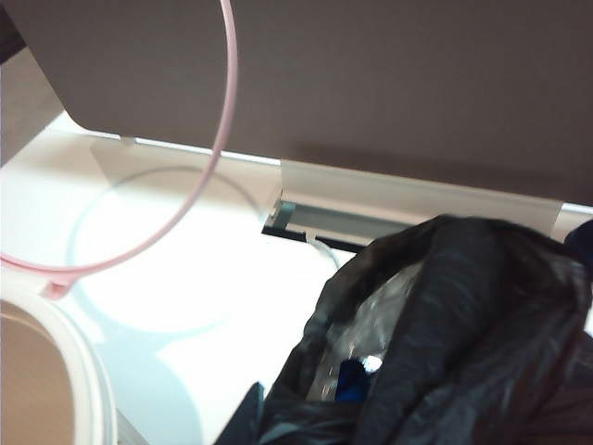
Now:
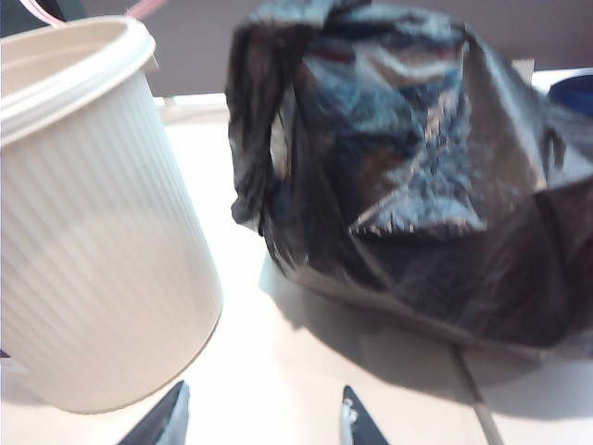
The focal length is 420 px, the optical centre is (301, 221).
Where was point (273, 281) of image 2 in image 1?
out of view
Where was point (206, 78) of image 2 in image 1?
[178, 132]
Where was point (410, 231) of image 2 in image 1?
out of view
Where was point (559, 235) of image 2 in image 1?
out of view
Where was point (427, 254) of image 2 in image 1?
out of view
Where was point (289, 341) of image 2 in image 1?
out of view
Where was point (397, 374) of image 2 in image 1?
out of view
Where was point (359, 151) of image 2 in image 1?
out of view
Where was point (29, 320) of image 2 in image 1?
out of view
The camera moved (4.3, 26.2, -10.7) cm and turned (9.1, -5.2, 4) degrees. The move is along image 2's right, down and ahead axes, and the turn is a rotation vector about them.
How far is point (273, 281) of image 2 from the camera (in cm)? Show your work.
Same point in image 1: out of view, so can't triangulate
Depth ~ 43.7 cm
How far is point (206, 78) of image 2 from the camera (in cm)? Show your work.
Same point in image 1: (178, 132)
Lens distortion: small
Without the rotation = (178, 132) rotated by (-9.1, 5.2, -4) degrees = (217, 208)
Shift in y = 208 - 78 = 130 px
Pixels from centre = 208 - 221 = -13 px
Depth = (focal length * move down - pixels from centre * move ahead) / shift = (420 * 26.2 - (-13) * (-10.7)) / 130 = (11004 - 139.1) / 130 = 10864.9 / 130 = 83.6 cm
